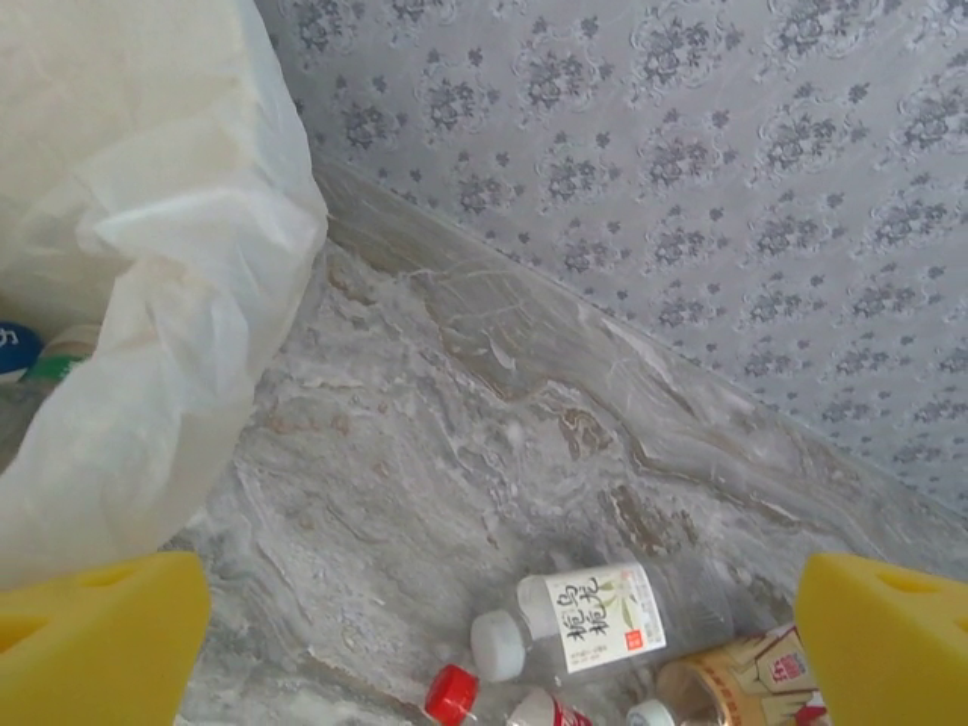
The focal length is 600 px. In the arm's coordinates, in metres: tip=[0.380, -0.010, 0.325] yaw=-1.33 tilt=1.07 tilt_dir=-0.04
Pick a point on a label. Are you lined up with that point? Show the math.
Label: at (607, 613)
Where the gripper would land if lowered straight down: (249, 686)
Offset right in the image ≈ 0.210 m
Offset up in the image ≈ 0.046 m
Image right, in the arm's axes = (cos(yaw), sin(yaw)) = (cos(-1.33), sin(-1.33)) = (0.238, -0.971)
Image up, in the arm's axes = (-sin(yaw), cos(yaw)) = (0.971, 0.238)
Move = offset right · image right + offset up · image up = 0.210 · (0.238, -0.971) + 0.046 · (0.971, 0.238) = (0.095, -0.193) m
Goal = tip + move = (0.380, -0.010) + (0.095, -0.193) = (0.475, -0.203) m
Distance to move = √(0.095² + (-0.193)²) = 0.215 m
Lined up (within 0.02 m)? 0.215 ≥ 0.02, so no
